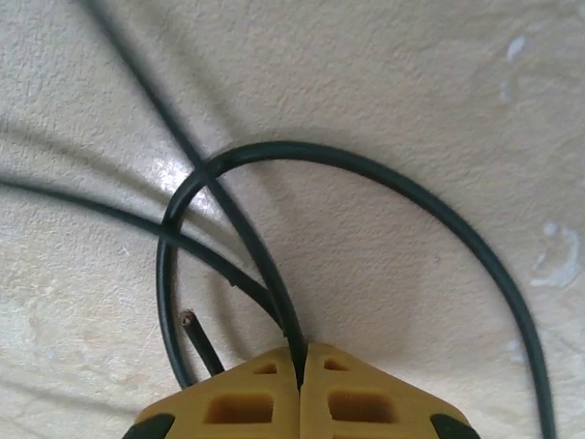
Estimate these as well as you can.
(1) farther from camera: the surface at column 118, row 162 or the surface at column 33, row 416?
Solution: The surface at column 33, row 416
(2) nearer the camera? the surface at column 143, row 358 or the surface at column 563, row 239
Solution: The surface at column 563, row 239
(3) How long would a straight line from the surface at column 258, row 87 to the surface at column 563, row 239 be? I need it in cm.
Solution: 6.2 centimeters
(4) Less than 12 centimeters between the lens and the surface at column 276, row 132?
Solution: Yes
(5) Work out how far the surface at column 258, row 87 is from the camera's viewpoint. I need it in cm.
Solution: 6.7 centimeters
(6) Let me know the depth of the surface at column 559, row 332. I need it in cm.
Solution: 8.4 centimeters
